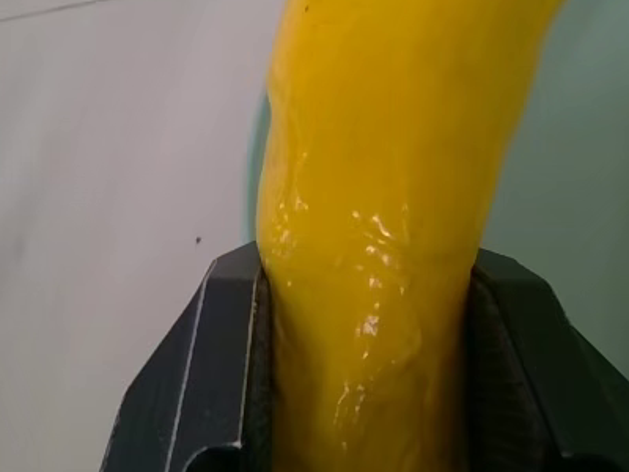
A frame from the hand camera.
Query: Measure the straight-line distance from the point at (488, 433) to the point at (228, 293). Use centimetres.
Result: roughly 3 centimetres
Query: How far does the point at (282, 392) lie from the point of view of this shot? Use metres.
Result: I'd say 0.07 metres.
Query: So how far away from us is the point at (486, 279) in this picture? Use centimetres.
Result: Approximately 7 centimetres.
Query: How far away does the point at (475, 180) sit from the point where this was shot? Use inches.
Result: Approximately 3 inches.
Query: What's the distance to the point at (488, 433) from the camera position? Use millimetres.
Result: 68 millimetres from the camera.
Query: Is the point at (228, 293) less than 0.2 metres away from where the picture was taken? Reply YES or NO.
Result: YES
